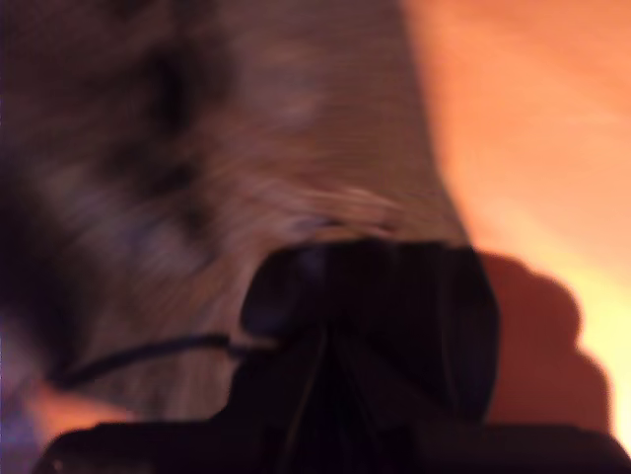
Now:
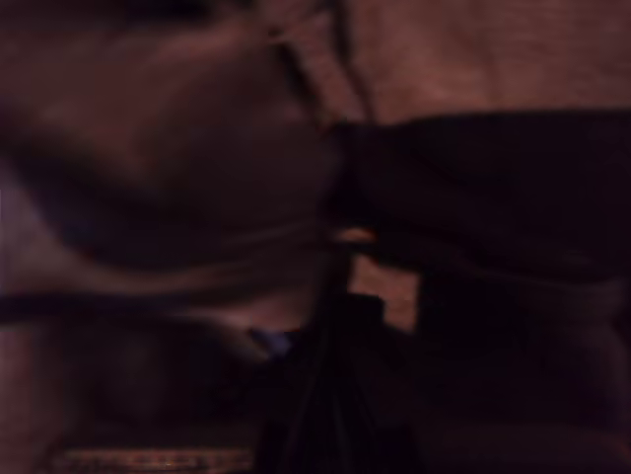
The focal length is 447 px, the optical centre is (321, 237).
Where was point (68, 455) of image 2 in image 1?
on the gripper
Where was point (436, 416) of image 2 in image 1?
on the gripper
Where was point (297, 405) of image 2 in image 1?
on the gripper
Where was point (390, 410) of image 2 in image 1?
on the gripper
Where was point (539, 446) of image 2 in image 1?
on the gripper
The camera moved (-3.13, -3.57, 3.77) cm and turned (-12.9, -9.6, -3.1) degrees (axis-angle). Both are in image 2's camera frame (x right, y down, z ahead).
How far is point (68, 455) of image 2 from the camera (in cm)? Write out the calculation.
Match in image 1: it moves with the camera, so can't triangulate
Depth ≈ 5.3 cm
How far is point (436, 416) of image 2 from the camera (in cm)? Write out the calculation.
Match in image 1: it moves with the camera, so can't triangulate
Depth ≈ 8.0 cm
